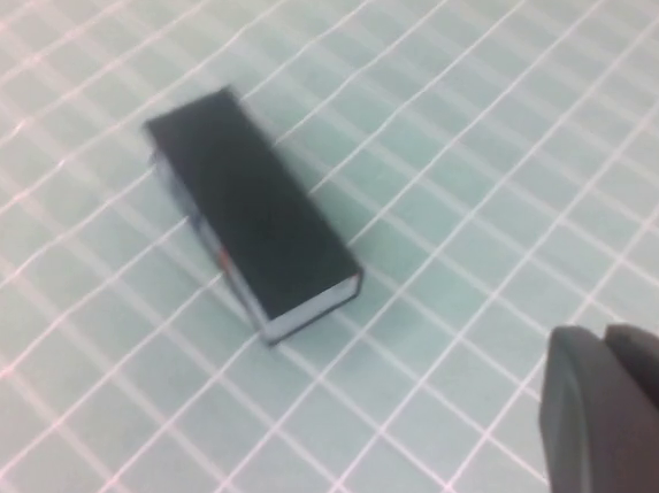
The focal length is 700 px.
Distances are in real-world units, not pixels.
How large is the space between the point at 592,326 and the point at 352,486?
202 mm

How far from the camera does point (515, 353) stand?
469 millimetres

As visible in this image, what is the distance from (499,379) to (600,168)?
214 mm

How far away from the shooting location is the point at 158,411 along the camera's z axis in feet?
1.419

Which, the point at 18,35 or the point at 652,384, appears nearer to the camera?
the point at 652,384

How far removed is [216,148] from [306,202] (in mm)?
77

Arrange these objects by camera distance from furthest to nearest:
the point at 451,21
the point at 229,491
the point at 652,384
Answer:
the point at 451,21, the point at 229,491, the point at 652,384

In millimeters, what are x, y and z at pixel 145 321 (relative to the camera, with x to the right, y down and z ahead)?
(-122, 50, 467)

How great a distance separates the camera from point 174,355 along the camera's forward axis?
45.4cm

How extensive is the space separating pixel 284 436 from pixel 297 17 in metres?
0.384

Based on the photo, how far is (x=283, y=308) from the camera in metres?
0.427

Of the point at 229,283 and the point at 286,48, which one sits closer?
the point at 229,283

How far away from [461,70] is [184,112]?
0.254 metres

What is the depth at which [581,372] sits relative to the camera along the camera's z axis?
0.294 ft

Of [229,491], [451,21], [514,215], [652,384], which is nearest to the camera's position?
[652,384]

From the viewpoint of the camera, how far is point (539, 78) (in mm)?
617

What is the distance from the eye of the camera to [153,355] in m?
0.453

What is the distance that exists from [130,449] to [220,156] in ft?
0.657

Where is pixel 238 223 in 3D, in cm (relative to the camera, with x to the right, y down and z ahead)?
(-5.9, -1.5, 45.7)

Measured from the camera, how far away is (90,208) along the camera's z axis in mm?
514

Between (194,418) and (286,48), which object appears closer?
(194,418)

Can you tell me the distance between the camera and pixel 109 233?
1.651 feet

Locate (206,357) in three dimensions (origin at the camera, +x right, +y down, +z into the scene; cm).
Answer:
(-8.0, 7.3, 45.4)
